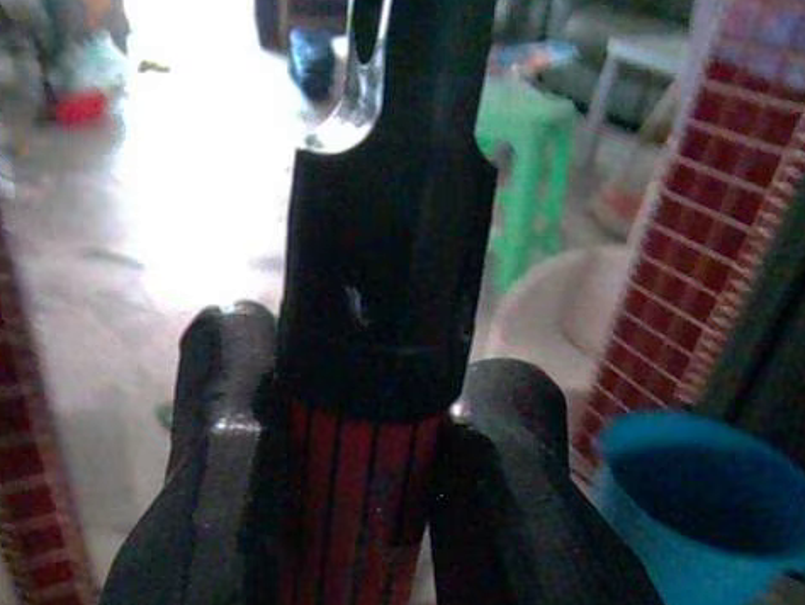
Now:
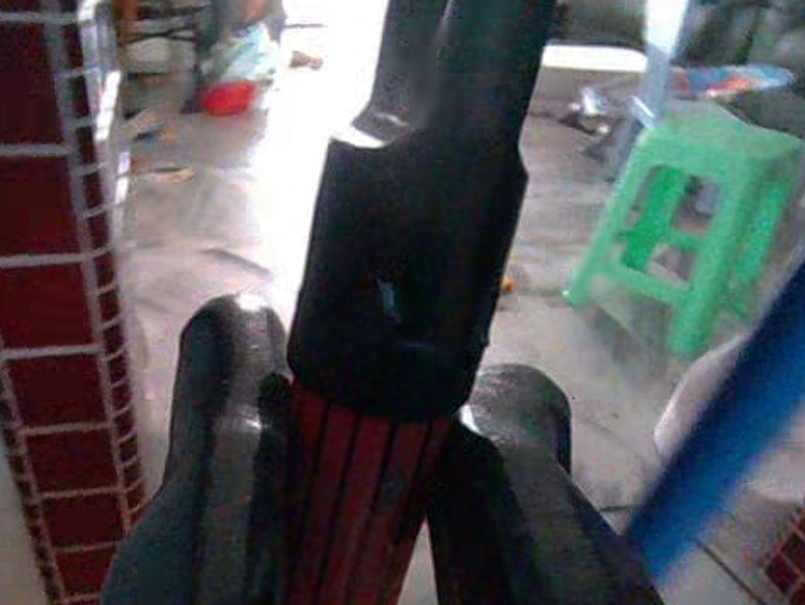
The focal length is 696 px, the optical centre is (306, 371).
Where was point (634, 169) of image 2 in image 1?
hidden
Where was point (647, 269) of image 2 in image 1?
hidden
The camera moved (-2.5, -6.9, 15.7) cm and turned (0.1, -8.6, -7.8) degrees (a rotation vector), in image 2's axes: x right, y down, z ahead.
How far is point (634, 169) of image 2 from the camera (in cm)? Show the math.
Same point in image 1: hidden, so can't triangulate
Estimated depth ≈ 134.7 cm
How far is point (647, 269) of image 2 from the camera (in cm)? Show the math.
Same point in image 1: hidden, so can't triangulate
Estimated depth ≈ 165.1 cm
